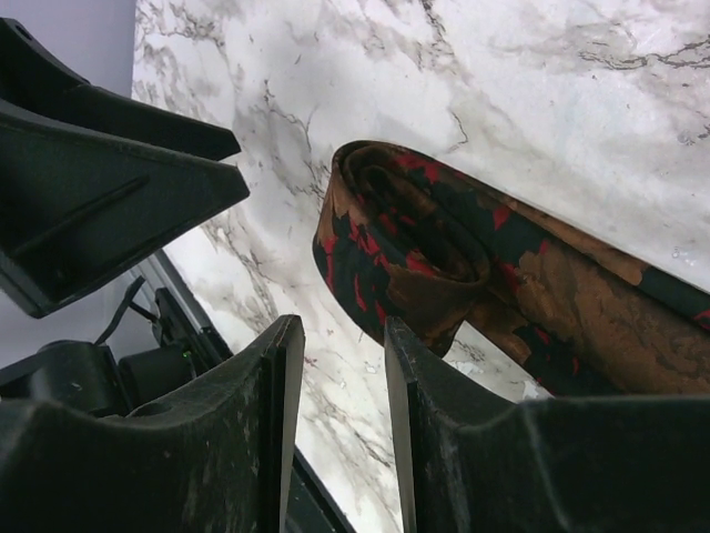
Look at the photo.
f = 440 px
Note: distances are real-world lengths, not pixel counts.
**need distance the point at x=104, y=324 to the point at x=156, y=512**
roughly 73.7cm

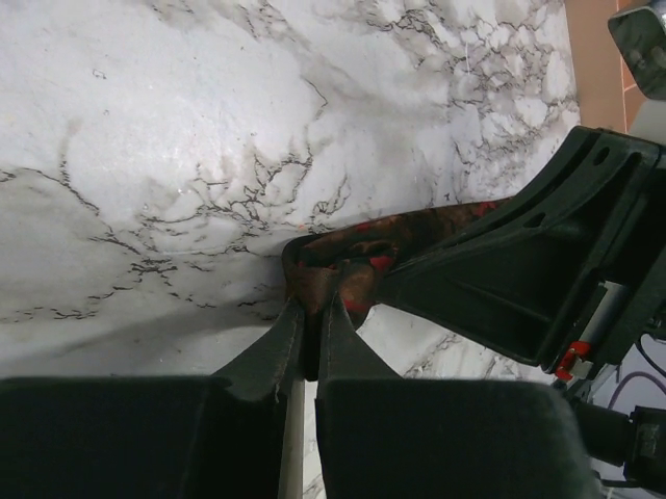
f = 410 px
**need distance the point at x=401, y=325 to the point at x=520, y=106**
roughly 22.3cm

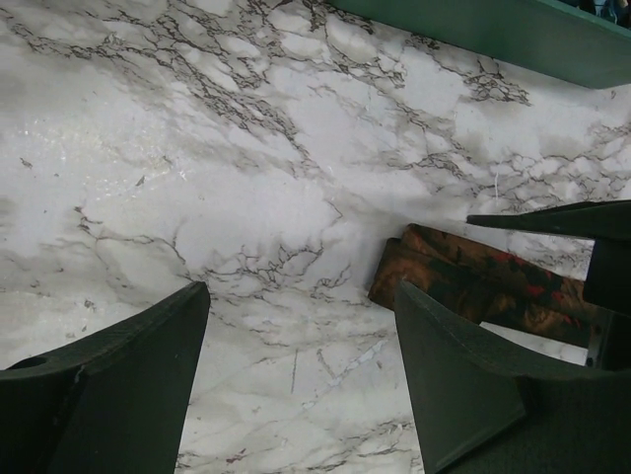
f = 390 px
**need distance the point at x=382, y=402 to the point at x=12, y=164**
roughly 28.1cm

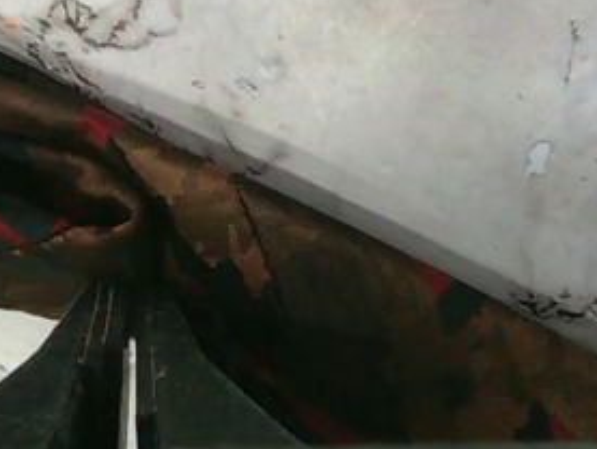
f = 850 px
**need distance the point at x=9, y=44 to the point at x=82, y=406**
roughly 8.4cm

